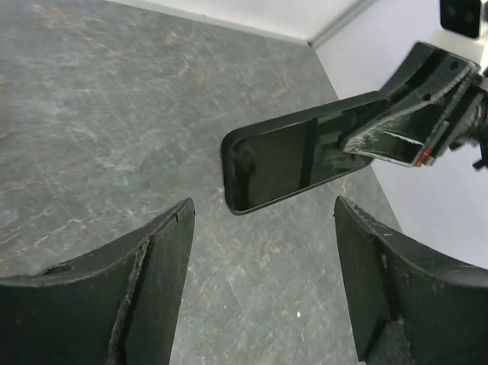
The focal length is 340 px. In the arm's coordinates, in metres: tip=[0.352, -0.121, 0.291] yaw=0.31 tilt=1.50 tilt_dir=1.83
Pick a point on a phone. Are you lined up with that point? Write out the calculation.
Phone: pixel (275, 158)
Where the gripper would land if it went straight down: (86, 305)
Offset right in the picture ≈ 0.046 m
Offset up in the picture ≈ 0.069 m
Picture right, in the arm's axes = (cos(yaw), sin(yaw)) = (cos(0.31), sin(0.31)) = (0.952, 0.305)
Picture up, in the arm's axes = (-sin(yaw), cos(yaw)) = (-0.305, 0.952)
Move = offset right × picture right + offset up × picture up = 0.046 × (0.952, 0.305) + 0.069 × (-0.305, 0.952) = (0.023, 0.080) m
New position = tip + move = (0.352, -0.121) + (0.023, 0.080) = (0.375, -0.041) m
Distance to move = √(0.023² + 0.080²) = 0.083 m
Lined up (within 0.02 m)? 0.083 ≥ 0.02, so no
